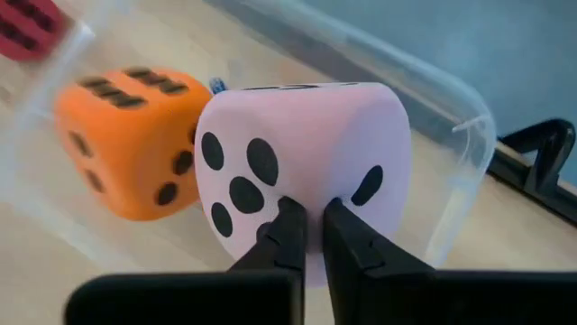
Which one is more distant from the lens: point (384, 227) or point (34, 264)?
Answer:
Point (34, 264).
I need to know: is point (125, 186) over 40 cm from the camera? True or false?
Answer:
False.
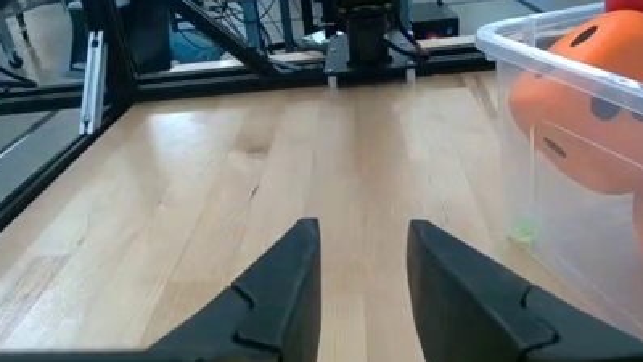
Which one is more distant from the lens: point (18, 341) or point (368, 7)?
Answer:
Point (368, 7).
I need to know: is point (405, 68) over 40 cm from the camera? True or false?
Answer:
True.
